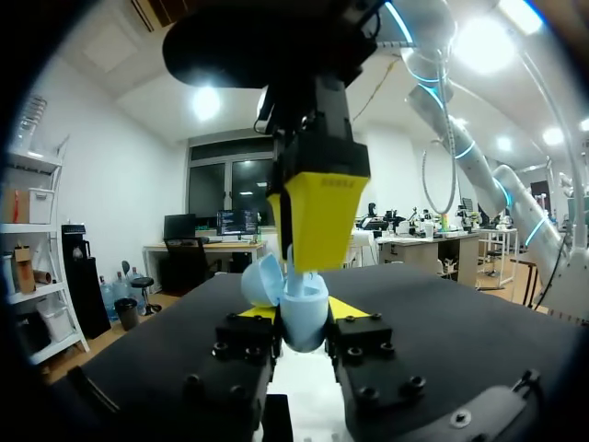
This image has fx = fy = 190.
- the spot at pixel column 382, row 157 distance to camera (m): 2.63
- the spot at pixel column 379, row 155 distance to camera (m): 2.63
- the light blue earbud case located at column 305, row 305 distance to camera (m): 0.08
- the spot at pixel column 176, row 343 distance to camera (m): 0.19
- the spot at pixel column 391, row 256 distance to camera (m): 1.59
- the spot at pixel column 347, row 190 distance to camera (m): 0.06
